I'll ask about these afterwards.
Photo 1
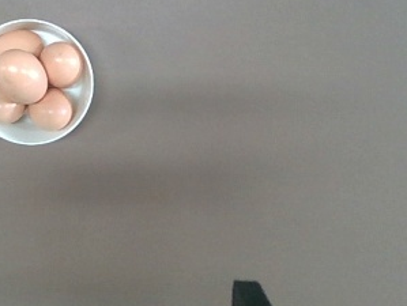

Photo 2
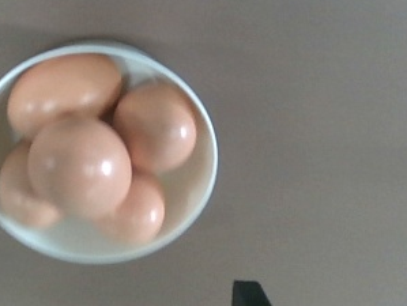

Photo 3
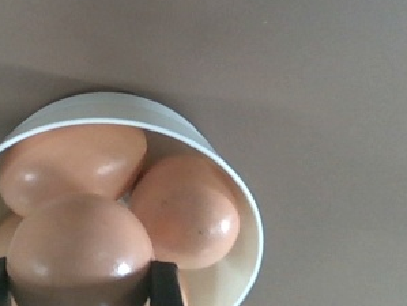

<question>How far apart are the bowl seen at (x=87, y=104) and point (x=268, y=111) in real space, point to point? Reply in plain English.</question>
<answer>Straight line: 7.7cm.</answer>
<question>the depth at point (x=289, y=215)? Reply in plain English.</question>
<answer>I'd say 25.6cm.</answer>
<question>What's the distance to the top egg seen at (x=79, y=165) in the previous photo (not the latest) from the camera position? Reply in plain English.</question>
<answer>About 22.3cm from the camera.</answer>
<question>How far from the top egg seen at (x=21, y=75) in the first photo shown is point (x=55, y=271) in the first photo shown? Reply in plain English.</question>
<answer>23.4cm or so.</answer>
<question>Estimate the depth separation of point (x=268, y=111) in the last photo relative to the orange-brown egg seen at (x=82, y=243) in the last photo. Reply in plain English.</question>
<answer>Just about 8.1cm.</answer>
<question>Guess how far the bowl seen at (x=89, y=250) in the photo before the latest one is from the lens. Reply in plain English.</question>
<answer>I'd say 27.8cm.</answer>
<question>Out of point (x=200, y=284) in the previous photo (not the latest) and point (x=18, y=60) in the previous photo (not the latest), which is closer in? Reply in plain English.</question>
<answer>Point (x=18, y=60) in the previous photo (not the latest) is in front.</answer>
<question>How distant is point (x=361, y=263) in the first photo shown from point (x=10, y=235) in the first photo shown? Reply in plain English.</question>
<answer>Estimated: 38.4cm.</answer>
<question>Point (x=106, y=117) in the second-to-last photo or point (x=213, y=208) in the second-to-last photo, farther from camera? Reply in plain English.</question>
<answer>It's point (x=213, y=208) in the second-to-last photo.</answer>
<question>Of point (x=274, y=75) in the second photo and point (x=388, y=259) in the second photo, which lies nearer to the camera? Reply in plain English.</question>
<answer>point (x=274, y=75) in the second photo</answer>
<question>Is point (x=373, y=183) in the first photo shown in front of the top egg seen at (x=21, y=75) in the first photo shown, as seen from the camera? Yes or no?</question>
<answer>no</answer>
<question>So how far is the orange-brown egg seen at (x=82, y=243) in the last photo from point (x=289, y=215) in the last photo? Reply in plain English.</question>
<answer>Approximately 13.3cm.</answer>
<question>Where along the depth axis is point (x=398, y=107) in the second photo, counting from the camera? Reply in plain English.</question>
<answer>Close to 30.9cm.</answer>
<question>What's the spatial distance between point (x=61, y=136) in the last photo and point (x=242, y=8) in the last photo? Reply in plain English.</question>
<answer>Roughly 8.3cm in a straight line.</answer>
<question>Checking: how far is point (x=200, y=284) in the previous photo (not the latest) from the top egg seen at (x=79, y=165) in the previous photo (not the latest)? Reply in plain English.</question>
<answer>~16.1cm</answer>
